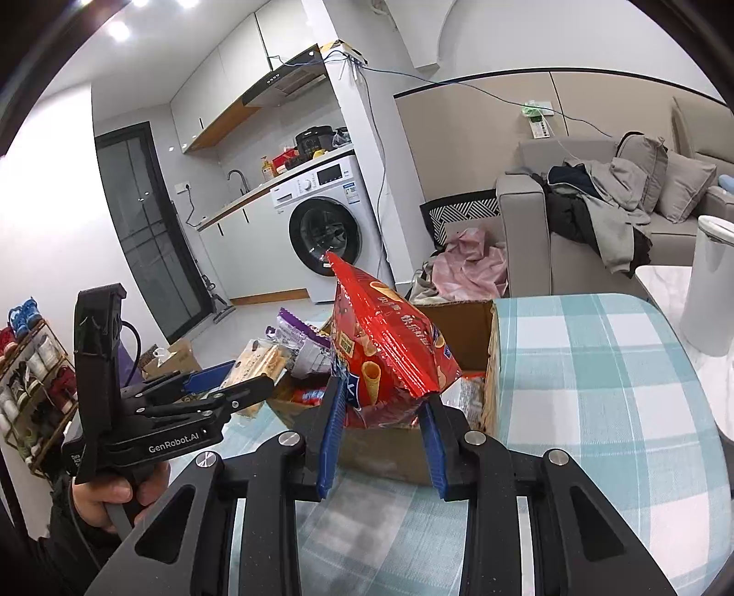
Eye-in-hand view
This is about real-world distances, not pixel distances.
Measured point to point, point x=515, y=466 and point x=434, y=153 are 200 cm apart.
The image puts point x=515, y=466 at a depth of 7 cm.
The estimated depth of point x=285, y=295 from the camera is 226 cm.
The distance from the camera to point x=561, y=234 comes out to 92 cm.
Relative to the camera, point x=353, y=391 sits at a depth of 11 cm.
By my estimate, point x=322, y=182 is 142 cm from the camera.
The image puts point x=172, y=190 at a depth of 196 cm.
Point x=434, y=153 is at a depth of 167 cm.
